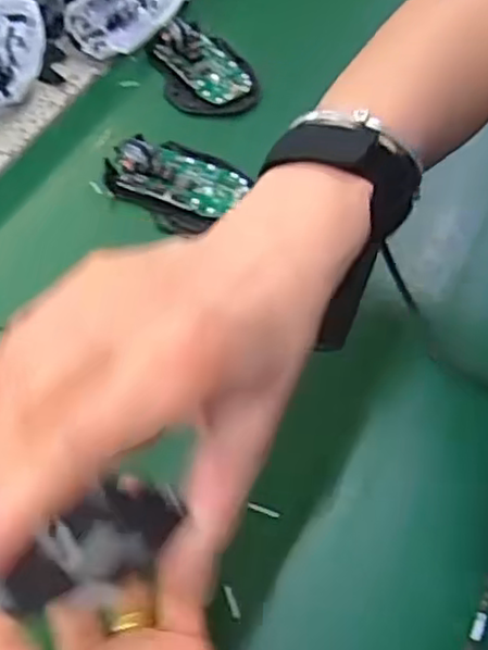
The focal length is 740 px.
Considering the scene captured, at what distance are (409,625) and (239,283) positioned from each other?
0.233 meters

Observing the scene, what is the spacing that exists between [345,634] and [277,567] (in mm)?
43

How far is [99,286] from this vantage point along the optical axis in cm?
23.6

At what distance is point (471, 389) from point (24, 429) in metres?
0.308

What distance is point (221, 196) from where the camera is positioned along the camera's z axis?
509 mm

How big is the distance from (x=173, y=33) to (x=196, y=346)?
447 mm

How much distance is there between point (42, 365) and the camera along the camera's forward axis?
218 millimetres

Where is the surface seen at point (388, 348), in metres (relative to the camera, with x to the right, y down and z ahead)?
(0.088, 0.012, 0.468)

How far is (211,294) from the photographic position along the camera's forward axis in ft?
0.761

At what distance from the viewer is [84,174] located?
55.6 cm

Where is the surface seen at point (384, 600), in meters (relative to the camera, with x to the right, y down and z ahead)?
(0.069, 0.136, 0.396)

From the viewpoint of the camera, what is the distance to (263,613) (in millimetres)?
390

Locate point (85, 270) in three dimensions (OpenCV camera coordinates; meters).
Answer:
(-0.055, -0.019, 0.248)

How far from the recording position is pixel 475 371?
45.7 cm

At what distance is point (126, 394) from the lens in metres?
0.211

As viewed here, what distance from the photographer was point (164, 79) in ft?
1.920
